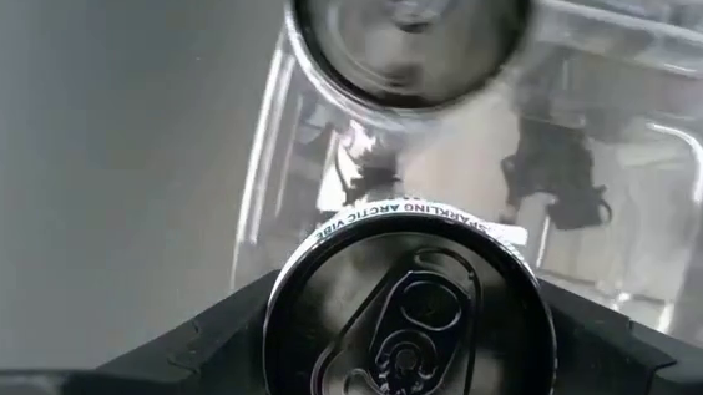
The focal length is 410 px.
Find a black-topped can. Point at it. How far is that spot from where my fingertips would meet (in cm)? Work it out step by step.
Where the fingertips would meet: pixel (406, 289), depth ≈ 11.0 cm
Black-topped can: pixel (410, 343), depth ≈ 7.3 cm
Ahead = object depth − fingertip depth = 7.3 − 11.0 = -3.7 cm
Right of the fingertips ≈ -0.3 cm
Down from the fingertips ≈ 0.3 cm
Distance = √(ahead² + right² + down²) = √((-3.7)² + (-0.3)² + 0.3²) = 3.7 cm
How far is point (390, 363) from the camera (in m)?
0.073
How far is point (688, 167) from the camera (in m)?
0.236
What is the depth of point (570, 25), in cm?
23.2
